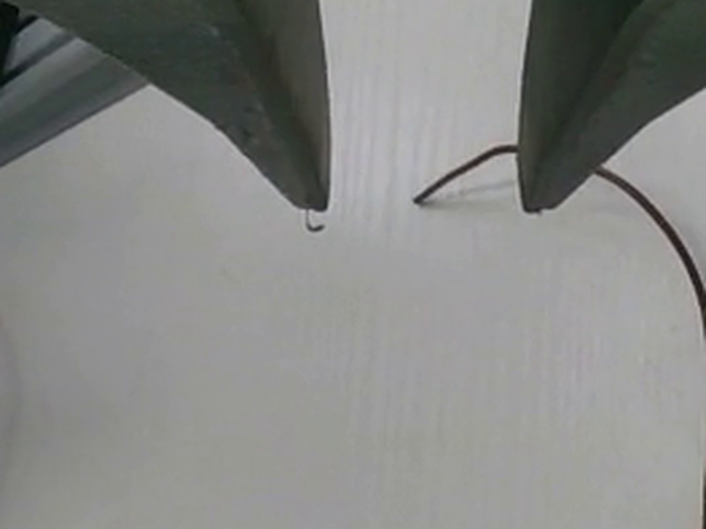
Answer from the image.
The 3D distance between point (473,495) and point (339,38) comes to 157 mm.
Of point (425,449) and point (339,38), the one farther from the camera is point (339,38).
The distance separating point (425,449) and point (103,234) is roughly 185 mm.
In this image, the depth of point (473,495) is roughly 217 mm.
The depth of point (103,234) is 376 mm.
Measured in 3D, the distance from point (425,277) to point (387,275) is 13 mm.
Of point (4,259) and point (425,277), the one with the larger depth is point (4,259).
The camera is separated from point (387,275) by 262 mm.
